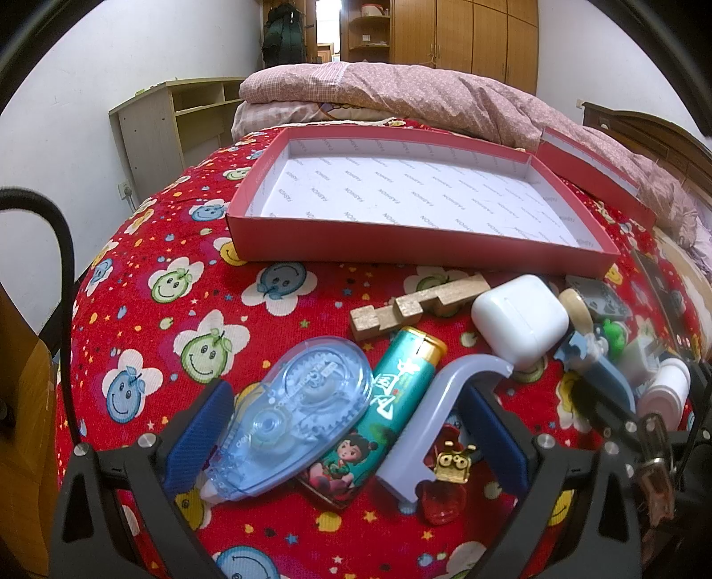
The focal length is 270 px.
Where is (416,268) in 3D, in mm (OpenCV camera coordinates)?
(41, -20, 151)

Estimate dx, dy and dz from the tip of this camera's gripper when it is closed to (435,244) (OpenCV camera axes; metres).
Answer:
(0.048, -0.066, 0.004)

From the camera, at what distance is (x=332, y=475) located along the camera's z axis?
81 millimetres

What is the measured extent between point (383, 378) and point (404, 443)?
2.8cm

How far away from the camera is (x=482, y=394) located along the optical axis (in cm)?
8.8

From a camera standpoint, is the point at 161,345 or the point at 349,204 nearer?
the point at 161,345

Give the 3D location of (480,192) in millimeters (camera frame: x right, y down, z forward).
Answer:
(126, -104, 215)

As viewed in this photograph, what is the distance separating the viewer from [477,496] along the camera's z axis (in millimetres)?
78

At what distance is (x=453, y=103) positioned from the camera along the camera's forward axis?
21.91 inches

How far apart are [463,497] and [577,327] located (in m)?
0.11

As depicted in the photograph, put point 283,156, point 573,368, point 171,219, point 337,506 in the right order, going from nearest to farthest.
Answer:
point 337,506
point 573,368
point 171,219
point 283,156

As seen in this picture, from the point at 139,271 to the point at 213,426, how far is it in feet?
0.43

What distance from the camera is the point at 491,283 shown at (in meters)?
0.14

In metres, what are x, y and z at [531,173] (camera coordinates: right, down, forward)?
(0.218, -0.153, 0.237)

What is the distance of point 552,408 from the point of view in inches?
3.81

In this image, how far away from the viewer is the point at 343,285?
0.475 ft

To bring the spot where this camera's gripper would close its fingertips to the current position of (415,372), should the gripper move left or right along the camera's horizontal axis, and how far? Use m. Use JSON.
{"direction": "right", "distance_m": 0.028}

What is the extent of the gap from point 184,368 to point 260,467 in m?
0.06

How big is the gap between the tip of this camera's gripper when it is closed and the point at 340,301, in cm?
3.7

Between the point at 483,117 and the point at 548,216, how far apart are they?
0.60 metres

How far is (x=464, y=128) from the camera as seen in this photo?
1.941 ft

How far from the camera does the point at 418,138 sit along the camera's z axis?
0.24 meters

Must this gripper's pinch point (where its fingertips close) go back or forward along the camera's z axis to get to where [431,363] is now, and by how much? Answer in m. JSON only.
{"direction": "back", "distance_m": 0.024}

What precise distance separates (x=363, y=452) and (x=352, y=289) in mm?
83

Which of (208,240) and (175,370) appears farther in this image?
(208,240)

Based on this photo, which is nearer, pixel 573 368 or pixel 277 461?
pixel 277 461

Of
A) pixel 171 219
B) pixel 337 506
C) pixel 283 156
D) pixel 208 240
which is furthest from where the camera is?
pixel 283 156
